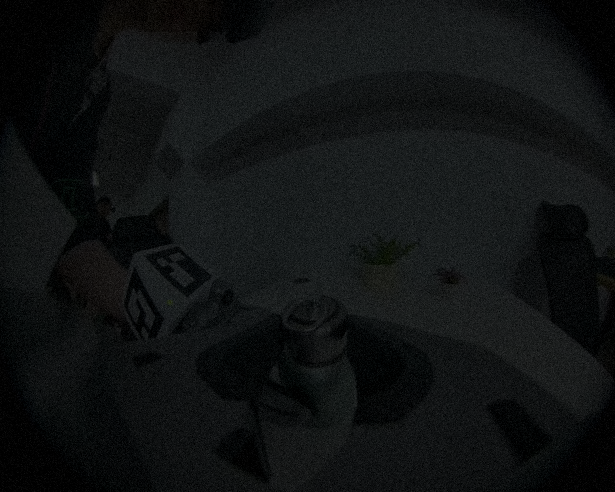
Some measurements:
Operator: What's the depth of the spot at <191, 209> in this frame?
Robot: Somewhere near 80.4 centimetres.
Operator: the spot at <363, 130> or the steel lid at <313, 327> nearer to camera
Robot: The steel lid at <313, 327> is in front.
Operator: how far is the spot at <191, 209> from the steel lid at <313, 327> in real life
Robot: About 111.9 centimetres apart.
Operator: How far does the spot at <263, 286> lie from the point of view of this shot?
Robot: The spot at <263, 286> sits about 78.0 centimetres away.
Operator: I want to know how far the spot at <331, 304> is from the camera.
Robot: The spot at <331, 304> sits about 11.5 centimetres away.
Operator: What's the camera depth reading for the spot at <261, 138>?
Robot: The depth is 66.8 centimetres.
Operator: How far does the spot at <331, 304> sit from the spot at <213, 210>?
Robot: About 109.7 centimetres apart.
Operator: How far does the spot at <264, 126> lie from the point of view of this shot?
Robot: Close to 57.4 centimetres.
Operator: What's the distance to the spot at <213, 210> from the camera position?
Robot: I'd say 90.0 centimetres.
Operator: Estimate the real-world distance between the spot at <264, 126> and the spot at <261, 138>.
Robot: Somewhere around 10.4 centimetres.
